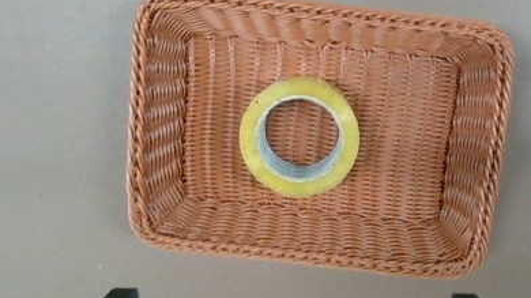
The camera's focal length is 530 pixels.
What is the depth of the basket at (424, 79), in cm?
49.0
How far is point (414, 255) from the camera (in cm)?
52.2
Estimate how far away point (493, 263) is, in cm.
56.8
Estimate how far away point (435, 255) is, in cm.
52.2
